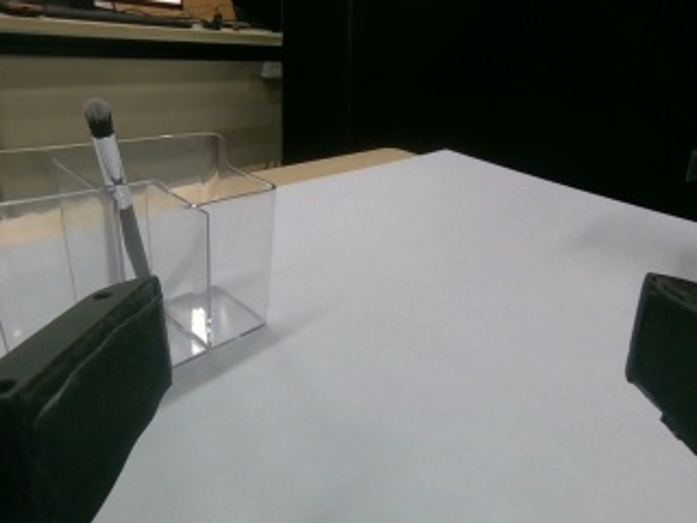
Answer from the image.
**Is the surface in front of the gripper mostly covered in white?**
Yes, it is mostly white.

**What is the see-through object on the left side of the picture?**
It is a clear plastic organizer with compartments.

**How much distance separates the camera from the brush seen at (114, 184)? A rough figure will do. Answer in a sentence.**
I'd say 18 cm.

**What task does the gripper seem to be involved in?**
It seems to be putting a makeup brush into a clear organizer or taking it out.

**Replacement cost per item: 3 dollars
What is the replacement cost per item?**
3 dollars

